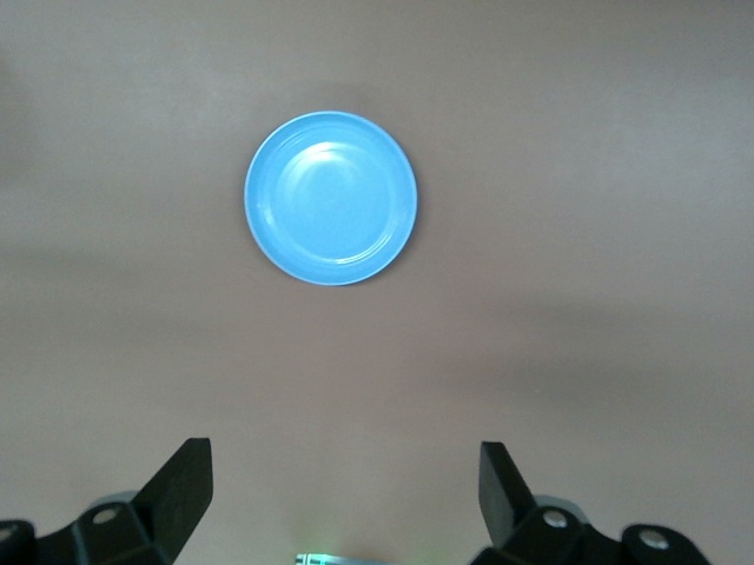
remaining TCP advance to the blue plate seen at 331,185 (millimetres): 397
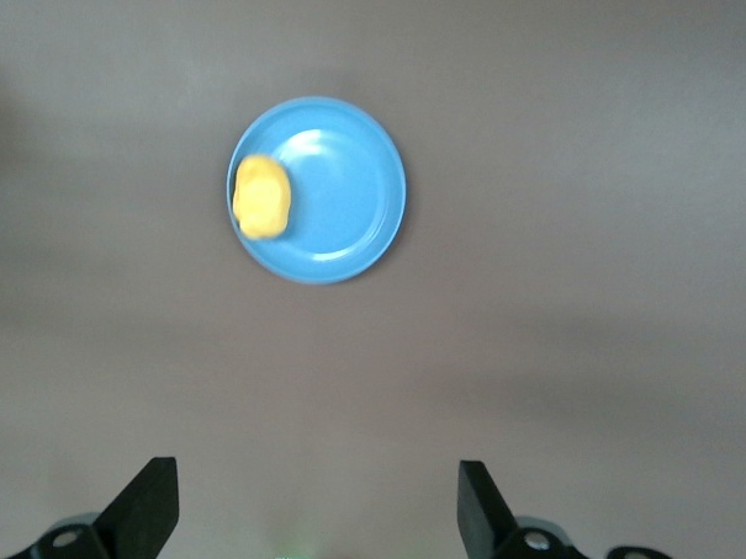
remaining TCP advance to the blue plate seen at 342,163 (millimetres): 393
